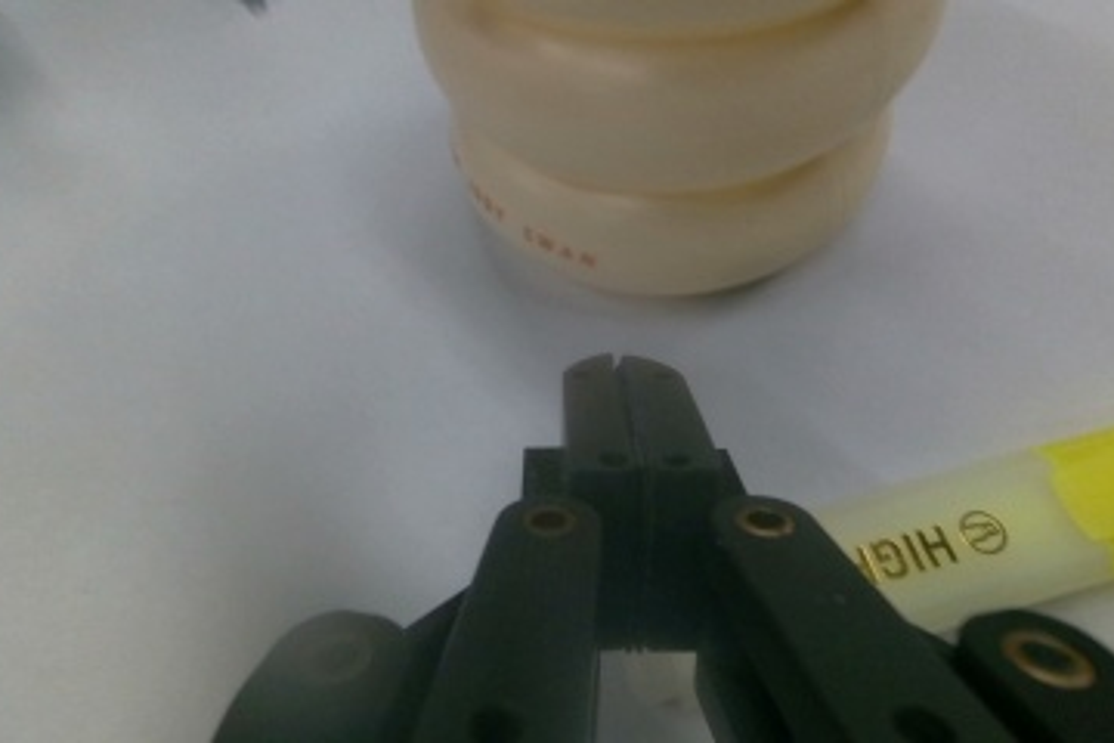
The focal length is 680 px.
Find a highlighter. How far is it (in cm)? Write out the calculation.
Position in the image: (1019, 537)
Opposite edges: (1014, 456), (1053, 596)
Size in pixels = √((1053 − 1014)² + (596 − 456)²) = 145 px
Physical size ≈ 2.4 cm
Distance from the camera = focal length × physical size ÷ size in pixels = 680 × 2.4 ÷ 145 = 11.3 cm
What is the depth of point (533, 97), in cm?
11.1
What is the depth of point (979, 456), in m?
0.131
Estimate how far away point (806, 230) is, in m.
0.138
